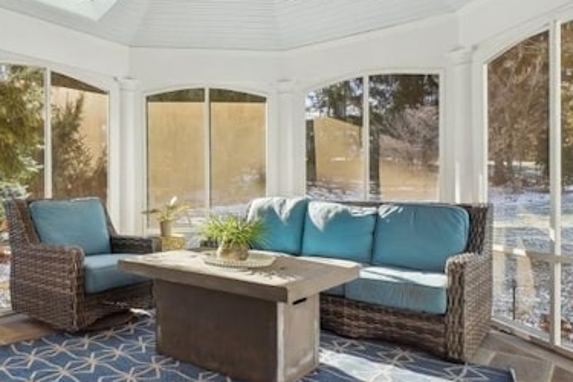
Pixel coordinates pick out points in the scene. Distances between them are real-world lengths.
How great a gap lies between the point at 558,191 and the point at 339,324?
1.77 meters

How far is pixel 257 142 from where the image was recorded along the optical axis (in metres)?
5.53

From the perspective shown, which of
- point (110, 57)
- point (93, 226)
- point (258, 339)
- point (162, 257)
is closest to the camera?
point (258, 339)

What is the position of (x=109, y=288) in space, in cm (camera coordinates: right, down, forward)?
(-137, 75, 366)

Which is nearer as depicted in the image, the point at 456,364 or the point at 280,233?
the point at 456,364

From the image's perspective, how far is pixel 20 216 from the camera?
3.73m

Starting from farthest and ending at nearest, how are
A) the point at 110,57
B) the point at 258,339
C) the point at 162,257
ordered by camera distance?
1. the point at 110,57
2. the point at 162,257
3. the point at 258,339

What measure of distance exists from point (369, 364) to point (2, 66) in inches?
150

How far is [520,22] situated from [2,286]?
4700mm

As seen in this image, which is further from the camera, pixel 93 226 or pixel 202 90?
pixel 202 90

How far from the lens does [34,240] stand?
375cm

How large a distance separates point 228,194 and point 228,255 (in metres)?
2.42

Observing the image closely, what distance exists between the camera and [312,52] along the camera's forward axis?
211 inches

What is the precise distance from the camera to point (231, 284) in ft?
9.01

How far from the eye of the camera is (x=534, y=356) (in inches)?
140

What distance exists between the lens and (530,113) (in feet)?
13.0

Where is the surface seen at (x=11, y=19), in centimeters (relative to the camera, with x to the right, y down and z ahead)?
(-240, -150, 401)

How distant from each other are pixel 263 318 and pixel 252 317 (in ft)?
0.24

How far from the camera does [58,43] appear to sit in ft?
14.6

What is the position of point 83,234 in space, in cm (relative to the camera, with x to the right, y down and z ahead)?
(-177, 38, 409)

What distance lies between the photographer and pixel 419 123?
4.88 meters

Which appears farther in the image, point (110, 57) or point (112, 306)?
point (110, 57)

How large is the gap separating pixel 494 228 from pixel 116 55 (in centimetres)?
397
